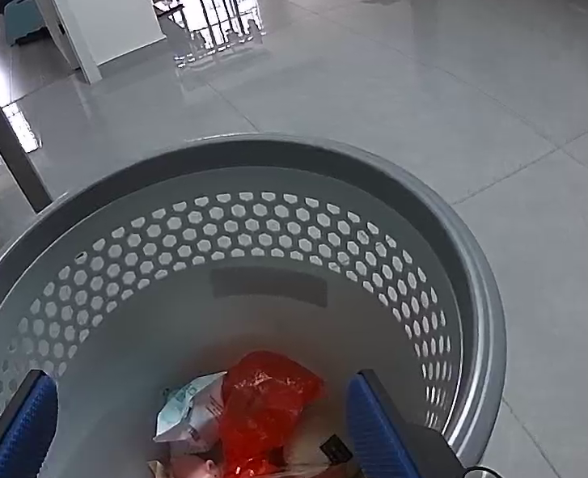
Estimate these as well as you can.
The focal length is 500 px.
Depth estimate for the spot at pixel (150,86), please. Give it in centimetres. 206.8 centimeters.
Please tell me the depth of the spot at pixel (308,381) as seen from the camera. Give it in centimetres. 36.6 centimeters.
Find the difference in distance from the camera, the spot at pixel (187,84) versus the spot at pixel (559,360). Give it in centimetres. 107.8 centimeters.
Give me the depth of the spot at pixel (372,461). Give it in centimetres. 9.7 centimeters.
Depth reading at the spot at pixel (226,26), in centimetres? 247.0 centimeters.
Can you tell how far the spot at pixel (175,413) is from the camera, in centimetres? 35.9 centimeters.
